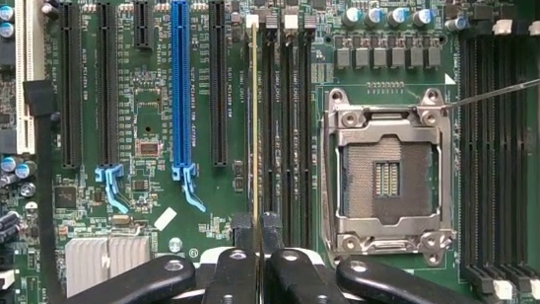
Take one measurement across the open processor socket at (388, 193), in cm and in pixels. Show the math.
True span ≈ 8.4 cm
Edges: (388, 106), (388, 254)
Apparent span = 254 - 106 = 148 px
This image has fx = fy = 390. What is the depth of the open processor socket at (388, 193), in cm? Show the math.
Depth = focal length · true span / apparent span = 390 · 8.4 / 148 = 22.1 cm
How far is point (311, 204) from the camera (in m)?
0.219
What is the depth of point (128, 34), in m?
0.218
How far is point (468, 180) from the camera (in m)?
0.220
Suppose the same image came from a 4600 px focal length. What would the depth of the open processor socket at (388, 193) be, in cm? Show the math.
Depth = focal length · true span / apparent span = 4600 · 8.4 / 148 = 261.1 cm
